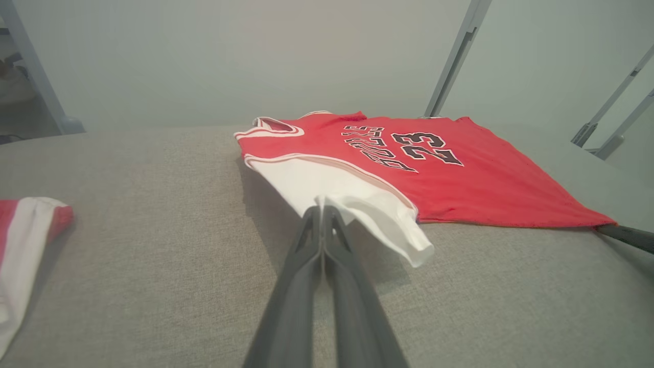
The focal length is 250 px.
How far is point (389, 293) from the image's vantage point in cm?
20.5

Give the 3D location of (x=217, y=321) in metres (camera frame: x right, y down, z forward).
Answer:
(-0.075, 0.086, 0.171)

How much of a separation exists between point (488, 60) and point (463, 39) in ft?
0.419

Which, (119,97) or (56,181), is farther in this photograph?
(119,97)

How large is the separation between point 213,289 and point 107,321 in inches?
2.70

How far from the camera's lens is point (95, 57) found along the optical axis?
0.493 meters

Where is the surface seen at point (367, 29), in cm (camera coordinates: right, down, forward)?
(9.8, -40.7, 60.0)

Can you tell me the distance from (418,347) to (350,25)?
65.6cm

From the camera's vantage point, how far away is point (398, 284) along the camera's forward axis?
8.33 inches

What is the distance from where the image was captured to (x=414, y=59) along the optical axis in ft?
2.234

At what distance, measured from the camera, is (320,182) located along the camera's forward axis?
193mm

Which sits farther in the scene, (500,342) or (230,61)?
(230,61)

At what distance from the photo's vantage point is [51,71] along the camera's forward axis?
0.484 meters

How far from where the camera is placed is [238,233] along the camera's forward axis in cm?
22.7

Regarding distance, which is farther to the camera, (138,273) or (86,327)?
(138,273)

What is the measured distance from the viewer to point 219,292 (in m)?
0.186

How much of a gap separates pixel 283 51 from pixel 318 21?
103 millimetres

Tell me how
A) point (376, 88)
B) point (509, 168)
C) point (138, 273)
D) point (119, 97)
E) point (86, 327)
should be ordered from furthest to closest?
point (376, 88)
point (119, 97)
point (509, 168)
point (138, 273)
point (86, 327)

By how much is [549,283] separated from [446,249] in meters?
0.107

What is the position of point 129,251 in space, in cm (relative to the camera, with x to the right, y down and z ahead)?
(-16.1, 4.4, 20.0)

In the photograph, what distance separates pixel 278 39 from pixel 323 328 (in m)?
0.606

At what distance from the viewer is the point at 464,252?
9.81 inches

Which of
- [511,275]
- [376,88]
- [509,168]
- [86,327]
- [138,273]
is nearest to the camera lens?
[86,327]
